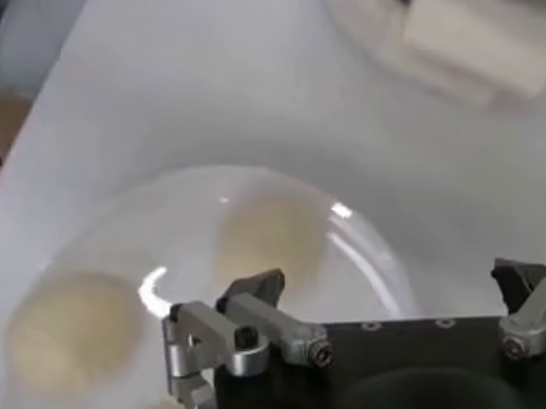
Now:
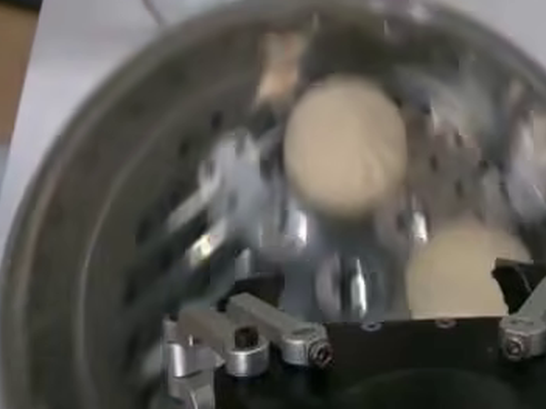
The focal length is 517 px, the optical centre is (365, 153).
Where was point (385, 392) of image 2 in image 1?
on the gripper
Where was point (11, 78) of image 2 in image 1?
out of view
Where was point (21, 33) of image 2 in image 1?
out of view
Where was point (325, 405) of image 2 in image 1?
on the gripper
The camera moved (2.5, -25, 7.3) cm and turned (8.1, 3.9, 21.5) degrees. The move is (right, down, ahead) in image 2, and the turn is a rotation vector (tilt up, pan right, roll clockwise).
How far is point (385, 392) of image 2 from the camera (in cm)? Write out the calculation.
In image 1: it moves with the camera, so can't triangulate
Estimated depth ~ 13.1 cm
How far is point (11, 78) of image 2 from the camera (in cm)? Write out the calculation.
In image 1: out of view, so can't triangulate
Estimated depth ~ 118.9 cm
